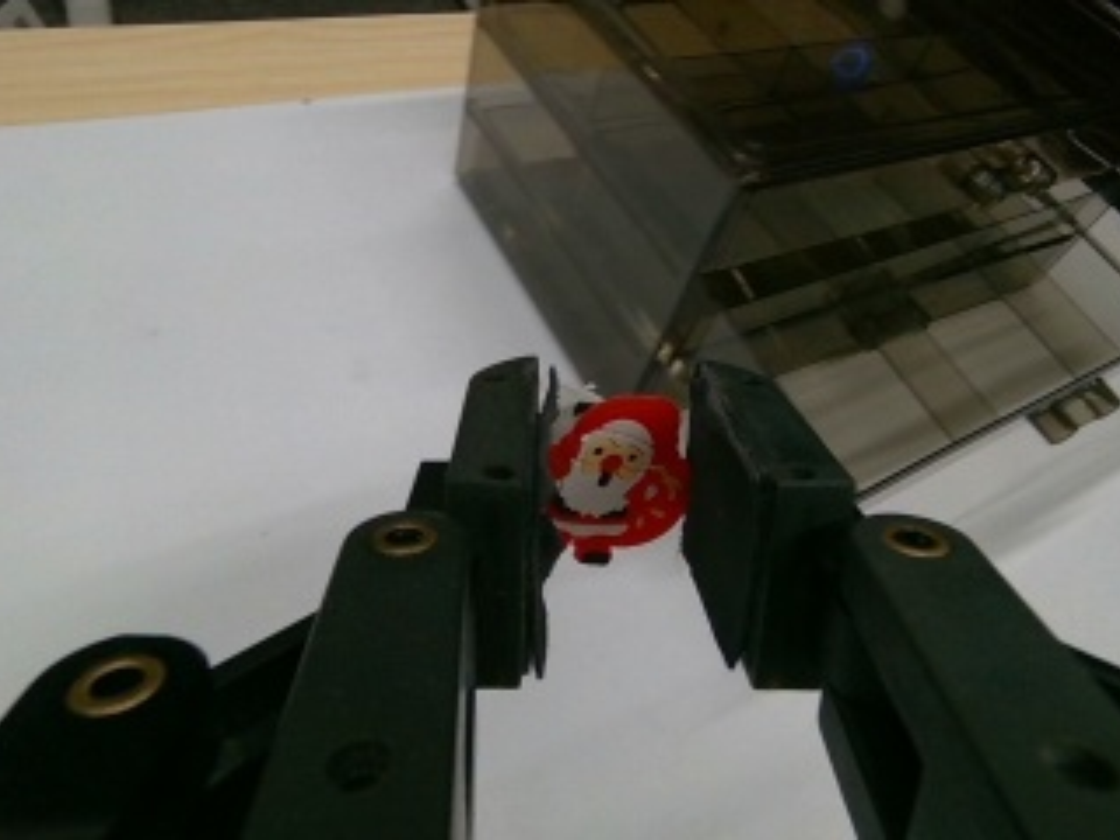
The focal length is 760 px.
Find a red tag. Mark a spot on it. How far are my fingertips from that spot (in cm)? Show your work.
Where the fingertips would meet: pixel (632, 464), depth ≈ 11.2 cm
Red tag: pixel (617, 463), depth ≈ 10.2 cm
Forward = object depth − fingertip depth = 10.2 − 11.2 = -1.0 cm
Right of the fingertips ≈ -0.3 cm
Down from the fingertips ≈ -0.1 cm
Distance = √(forward² + right² + down²) = √((-1.0)² + (-0.3)² + (-0.1)²) = 1.0 cm
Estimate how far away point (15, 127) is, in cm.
27.1
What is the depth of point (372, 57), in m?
0.359
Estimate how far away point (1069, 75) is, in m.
0.281
